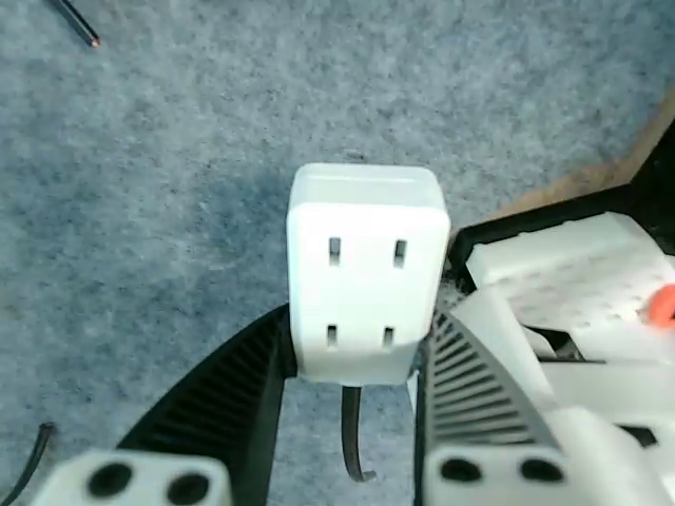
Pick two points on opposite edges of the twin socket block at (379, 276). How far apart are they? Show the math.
Real size: about 3.4 cm
Opposite edges: (288, 272), (440, 279)
Apparent size = sqrt((440 - 288)^2 + (279 - 272)^2) = 152 px
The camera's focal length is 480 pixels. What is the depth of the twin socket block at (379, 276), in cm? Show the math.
Depth = focal length * real size / apparent size = 480 * 3.4 / 152 = 10.7 cm
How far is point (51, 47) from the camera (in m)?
0.13
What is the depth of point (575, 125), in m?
0.16
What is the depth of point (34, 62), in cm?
13.4
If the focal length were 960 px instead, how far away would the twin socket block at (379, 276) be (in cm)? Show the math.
Depth = focal length * real size / apparent size = 960 * 3.4 / 152 = 21.5 cm
